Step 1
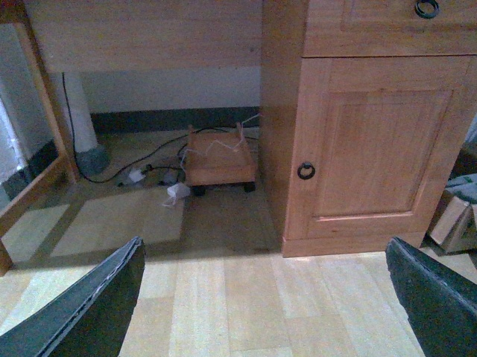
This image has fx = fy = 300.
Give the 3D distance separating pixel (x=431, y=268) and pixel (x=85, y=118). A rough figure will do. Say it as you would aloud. One hundred thirty-two centimetres.
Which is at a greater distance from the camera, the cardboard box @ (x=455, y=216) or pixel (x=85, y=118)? Pixel (x=85, y=118).
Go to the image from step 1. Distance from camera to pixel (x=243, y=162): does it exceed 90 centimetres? Yes.
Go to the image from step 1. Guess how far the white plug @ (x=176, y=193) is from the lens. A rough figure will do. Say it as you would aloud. One hundred ten centimetres.
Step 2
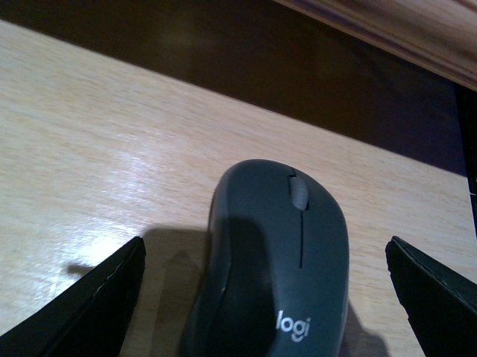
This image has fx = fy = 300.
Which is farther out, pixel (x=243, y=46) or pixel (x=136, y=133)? Pixel (x=243, y=46).
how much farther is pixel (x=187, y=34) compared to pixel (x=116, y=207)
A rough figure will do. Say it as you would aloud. Four centimetres.
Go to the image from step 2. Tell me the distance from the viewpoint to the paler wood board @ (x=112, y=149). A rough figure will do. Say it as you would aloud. Thirteen centimetres.
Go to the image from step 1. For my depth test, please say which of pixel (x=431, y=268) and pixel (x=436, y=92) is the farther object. Pixel (x=436, y=92).
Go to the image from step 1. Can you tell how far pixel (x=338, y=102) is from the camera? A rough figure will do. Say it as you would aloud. Sixty-one centimetres.
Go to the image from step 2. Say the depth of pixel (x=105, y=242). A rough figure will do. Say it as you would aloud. Eleven centimetres.
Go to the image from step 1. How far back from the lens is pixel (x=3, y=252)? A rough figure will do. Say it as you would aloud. Eighty centimetres.
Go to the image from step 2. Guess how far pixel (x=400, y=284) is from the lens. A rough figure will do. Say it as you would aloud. Nine centimetres.
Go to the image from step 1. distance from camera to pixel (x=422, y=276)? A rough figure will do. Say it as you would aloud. Eight centimetres.
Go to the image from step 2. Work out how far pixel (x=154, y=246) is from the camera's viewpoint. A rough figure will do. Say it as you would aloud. Twelve centimetres.
